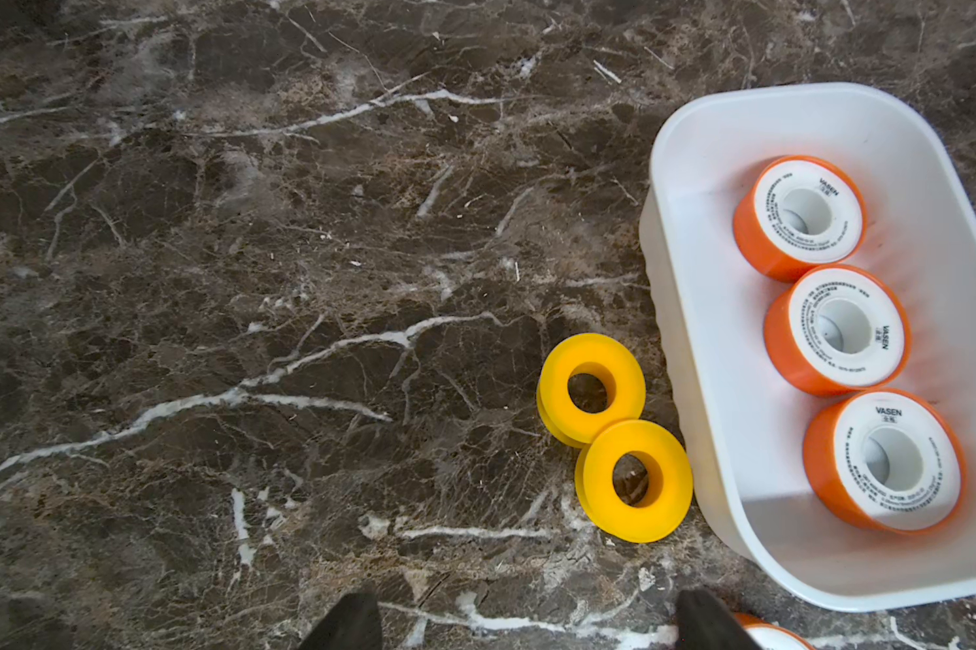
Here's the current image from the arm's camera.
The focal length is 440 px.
If the left and right halves of the photo were swapped, would the white storage box at pixel <971, 370> end up in the left half?
a: no
b: yes
b
To tow the white storage box at pixel <971, 370> toward the nearer side edge of the picture, do you pull it left?
a: no
b: yes
a
If this image were projected onto a see-through screen, is the orange-rimmed spool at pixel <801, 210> on the right or left for viewers behind the screen?
a: right
b: left
b
